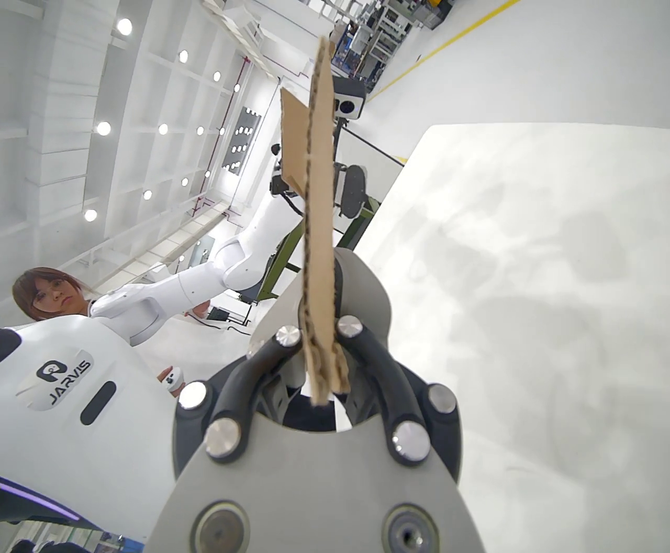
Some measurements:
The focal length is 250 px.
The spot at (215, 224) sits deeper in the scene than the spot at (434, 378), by 604.8 cm.
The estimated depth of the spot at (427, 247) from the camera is 43.5 cm.
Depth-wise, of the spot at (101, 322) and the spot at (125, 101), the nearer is the spot at (101, 322).
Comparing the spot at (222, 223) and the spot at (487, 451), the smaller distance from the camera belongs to the spot at (487, 451).
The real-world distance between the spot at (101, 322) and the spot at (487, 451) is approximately 67.2 cm.
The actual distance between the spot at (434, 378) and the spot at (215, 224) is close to 686.9 cm.
